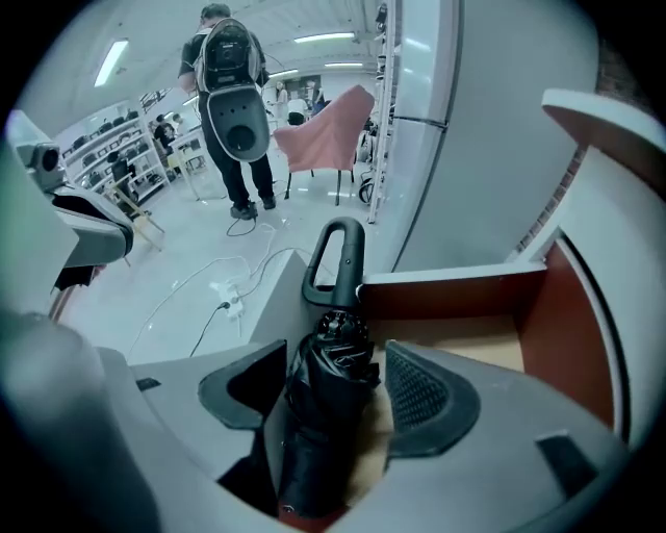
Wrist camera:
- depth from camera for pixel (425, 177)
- Roughly 13.3 inches.
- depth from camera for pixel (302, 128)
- Roughly 34.6 inches.
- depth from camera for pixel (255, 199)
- Roughly 52.7 inches.
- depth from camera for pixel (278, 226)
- Roughly 43.5 inches.
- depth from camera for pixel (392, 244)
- Roughly 21.4 inches.
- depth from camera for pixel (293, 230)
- Roughly 42.3 inches.
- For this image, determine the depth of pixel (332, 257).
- Roughly 36.2 inches.
